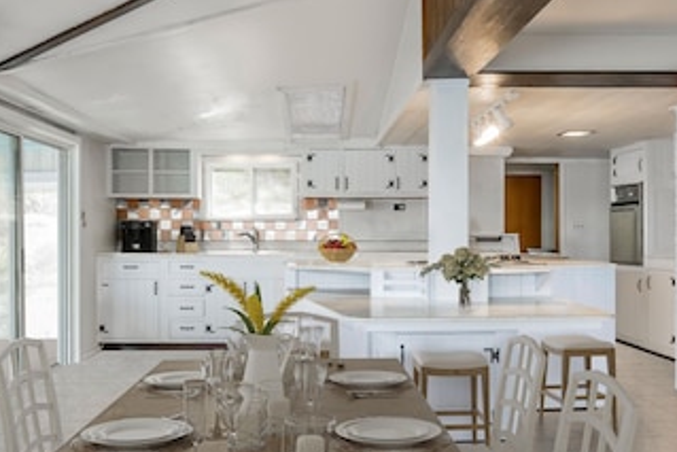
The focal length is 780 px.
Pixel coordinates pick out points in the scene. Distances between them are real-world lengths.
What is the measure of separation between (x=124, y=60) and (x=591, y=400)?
4.12 m

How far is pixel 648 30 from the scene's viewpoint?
16.4ft

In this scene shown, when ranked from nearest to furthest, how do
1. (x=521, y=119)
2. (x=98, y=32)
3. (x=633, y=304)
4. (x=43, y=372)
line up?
(x=43, y=372)
(x=98, y=32)
(x=521, y=119)
(x=633, y=304)

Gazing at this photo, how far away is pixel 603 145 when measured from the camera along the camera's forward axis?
837cm

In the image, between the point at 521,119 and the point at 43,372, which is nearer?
the point at 43,372

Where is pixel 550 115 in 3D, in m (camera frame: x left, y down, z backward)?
(-1.74, -0.90, -6.33)

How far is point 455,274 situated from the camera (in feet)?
15.1

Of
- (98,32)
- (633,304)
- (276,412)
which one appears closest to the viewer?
(276,412)

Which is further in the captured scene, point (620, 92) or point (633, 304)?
point (633, 304)

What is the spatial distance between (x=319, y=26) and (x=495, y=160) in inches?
123

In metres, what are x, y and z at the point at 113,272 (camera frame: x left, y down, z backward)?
(2.30, 0.48, -8.03)

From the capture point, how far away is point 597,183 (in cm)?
931

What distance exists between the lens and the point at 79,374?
6.67 m

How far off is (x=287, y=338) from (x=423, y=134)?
537 centimetres

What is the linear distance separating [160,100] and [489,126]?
274 cm

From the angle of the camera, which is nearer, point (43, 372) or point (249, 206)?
point (43, 372)

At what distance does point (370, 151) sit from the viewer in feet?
27.6

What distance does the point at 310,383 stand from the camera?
2.15 m

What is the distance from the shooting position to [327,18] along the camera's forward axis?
5.02 meters

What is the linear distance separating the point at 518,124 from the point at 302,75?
6.48ft

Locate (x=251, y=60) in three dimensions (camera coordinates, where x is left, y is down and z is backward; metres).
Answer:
(0.64, -1.22, -5.79)

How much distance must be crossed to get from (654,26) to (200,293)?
5.05 metres

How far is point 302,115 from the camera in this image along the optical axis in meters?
7.49
